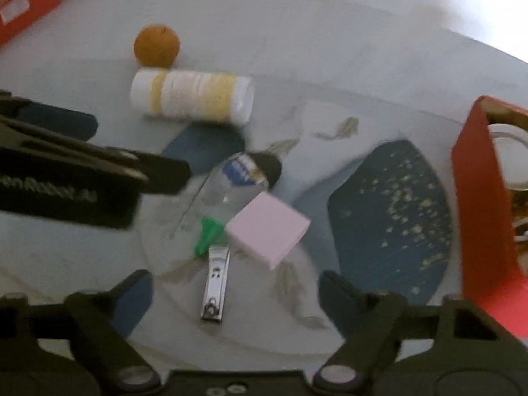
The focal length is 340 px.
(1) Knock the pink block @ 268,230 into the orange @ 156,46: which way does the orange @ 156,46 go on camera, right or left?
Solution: left
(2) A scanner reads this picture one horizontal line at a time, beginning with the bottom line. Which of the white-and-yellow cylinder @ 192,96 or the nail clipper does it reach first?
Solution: the nail clipper
